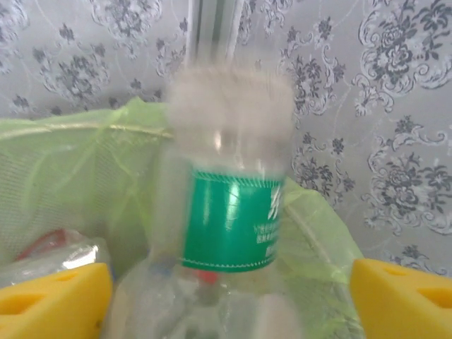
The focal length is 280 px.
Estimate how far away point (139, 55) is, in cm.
29.9
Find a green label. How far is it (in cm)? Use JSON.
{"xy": [233, 227], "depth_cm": 9.5}
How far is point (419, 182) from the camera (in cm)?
16.7
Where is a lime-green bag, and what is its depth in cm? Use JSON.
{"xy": [78, 172], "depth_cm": 19.6}
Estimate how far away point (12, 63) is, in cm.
24.7
